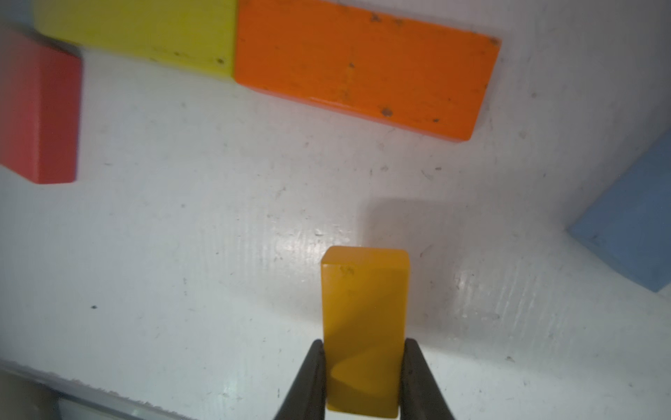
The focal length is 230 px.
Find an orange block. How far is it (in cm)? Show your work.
Pixel: (399, 72)
Edge pixels: (237, 38), (485, 90)
Span in the image = sqrt((485 - 237)^2 + (90 - 38)^2) = 253 px
Real span: about 8.7 cm
Depth = focal length * real span / span in the image = 230 * 8.7 / 253 = 7.9 cm
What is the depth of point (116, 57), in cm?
10.4
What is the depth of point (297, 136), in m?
0.099
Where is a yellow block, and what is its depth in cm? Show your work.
Pixel: (364, 274)
Edge pixels: (324, 328), (404, 334)
Span in the image = sqrt((404 - 324)^2 + (334 - 328)^2) = 80 px
Real span: about 2.7 cm
Depth = focal length * real span / span in the image = 230 * 2.7 / 80 = 7.8 cm
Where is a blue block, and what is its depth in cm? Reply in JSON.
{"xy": [623, 228], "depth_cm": 7.6}
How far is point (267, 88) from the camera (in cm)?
8.6
